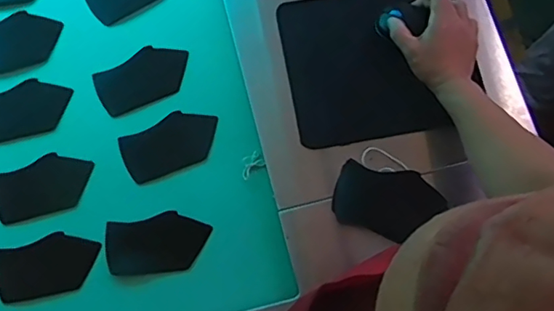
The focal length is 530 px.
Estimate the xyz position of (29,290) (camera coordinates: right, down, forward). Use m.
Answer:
(-0.313, 0.170, 0.668)

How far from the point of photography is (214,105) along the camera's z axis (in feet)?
2.375

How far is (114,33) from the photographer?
757 mm

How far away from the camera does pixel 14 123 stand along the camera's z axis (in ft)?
2.365

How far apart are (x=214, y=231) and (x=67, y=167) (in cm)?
21.5

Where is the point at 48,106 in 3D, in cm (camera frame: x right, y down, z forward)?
(-31.3, -6.7, 72.5)

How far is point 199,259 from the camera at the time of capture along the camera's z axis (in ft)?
2.207

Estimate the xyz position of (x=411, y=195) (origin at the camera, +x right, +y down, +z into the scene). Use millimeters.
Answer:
(167, 50, 660)

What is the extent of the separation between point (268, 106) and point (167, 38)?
0.609ft

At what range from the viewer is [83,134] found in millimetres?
718

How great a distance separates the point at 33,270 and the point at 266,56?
407 millimetres

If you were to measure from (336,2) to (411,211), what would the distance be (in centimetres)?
30.2

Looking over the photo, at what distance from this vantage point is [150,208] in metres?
0.693

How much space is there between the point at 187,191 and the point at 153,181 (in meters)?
0.047

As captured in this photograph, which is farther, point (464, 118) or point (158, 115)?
point (158, 115)

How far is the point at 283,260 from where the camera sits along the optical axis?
0.655m

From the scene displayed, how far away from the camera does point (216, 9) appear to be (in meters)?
0.742

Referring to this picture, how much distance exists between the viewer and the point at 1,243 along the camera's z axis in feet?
2.239

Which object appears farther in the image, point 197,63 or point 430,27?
point 197,63

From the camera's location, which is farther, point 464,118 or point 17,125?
point 17,125

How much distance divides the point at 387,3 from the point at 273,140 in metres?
0.246
